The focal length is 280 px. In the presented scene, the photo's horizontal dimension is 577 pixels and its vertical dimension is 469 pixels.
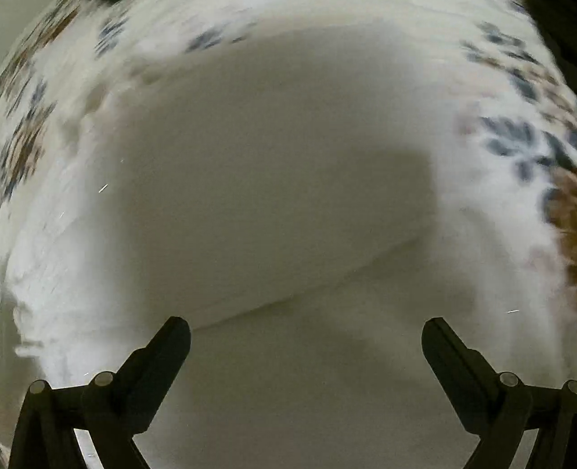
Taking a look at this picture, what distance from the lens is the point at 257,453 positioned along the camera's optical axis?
0.173m

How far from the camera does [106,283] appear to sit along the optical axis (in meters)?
0.214

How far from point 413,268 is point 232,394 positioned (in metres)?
0.164

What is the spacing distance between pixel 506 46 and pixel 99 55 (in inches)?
22.02

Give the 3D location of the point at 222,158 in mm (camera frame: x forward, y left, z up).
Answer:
(220, 54, 62)

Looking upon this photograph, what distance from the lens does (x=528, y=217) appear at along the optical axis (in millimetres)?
172

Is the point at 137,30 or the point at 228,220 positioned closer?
the point at 228,220

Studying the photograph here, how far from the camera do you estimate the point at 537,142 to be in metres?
0.181

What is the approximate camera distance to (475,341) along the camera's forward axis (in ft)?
0.532

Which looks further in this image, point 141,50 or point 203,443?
point 141,50

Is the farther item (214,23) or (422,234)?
(214,23)

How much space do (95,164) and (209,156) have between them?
0.141 meters

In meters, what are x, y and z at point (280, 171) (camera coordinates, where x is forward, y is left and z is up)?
(0.211, 0.006, 0.048)

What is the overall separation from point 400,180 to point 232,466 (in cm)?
27.2

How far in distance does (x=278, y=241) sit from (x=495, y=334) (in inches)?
7.19

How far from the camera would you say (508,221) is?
17.5cm

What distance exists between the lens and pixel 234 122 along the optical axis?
22.5 cm

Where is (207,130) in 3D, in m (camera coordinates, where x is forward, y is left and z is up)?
(0.228, 0.072, 0.091)

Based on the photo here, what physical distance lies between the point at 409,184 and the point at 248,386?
193 mm

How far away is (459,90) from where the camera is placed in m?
0.202

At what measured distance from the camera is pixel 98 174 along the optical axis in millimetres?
237
